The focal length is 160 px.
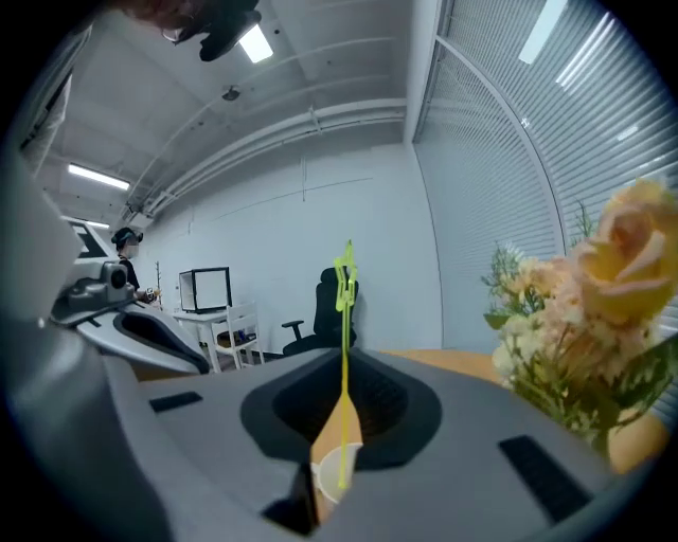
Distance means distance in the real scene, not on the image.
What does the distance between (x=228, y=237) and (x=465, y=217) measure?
2800 millimetres

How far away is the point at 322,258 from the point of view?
1.832m

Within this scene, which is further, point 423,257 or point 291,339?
point 291,339

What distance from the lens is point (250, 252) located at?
2.000 meters

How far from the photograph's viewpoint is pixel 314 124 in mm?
1429

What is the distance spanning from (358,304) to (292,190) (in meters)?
1.671

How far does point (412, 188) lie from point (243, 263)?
2384mm

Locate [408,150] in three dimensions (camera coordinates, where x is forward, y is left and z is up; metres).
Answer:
(1.584, -0.771, 1.405)

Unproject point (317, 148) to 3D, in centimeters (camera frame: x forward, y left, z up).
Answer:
(191.4, 37.2, 167.0)

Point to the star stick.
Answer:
(345, 322)

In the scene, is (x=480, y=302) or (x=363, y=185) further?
(x=363, y=185)

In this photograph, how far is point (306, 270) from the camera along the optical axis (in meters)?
1.861

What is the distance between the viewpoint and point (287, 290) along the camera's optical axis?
1.896 m

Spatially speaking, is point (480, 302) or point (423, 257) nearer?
point (480, 302)

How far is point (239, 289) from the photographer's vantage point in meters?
2.016

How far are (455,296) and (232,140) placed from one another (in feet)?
11.809

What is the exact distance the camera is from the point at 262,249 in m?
1.970

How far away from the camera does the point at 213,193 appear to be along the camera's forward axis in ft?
7.226

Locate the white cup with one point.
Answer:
(331, 471)
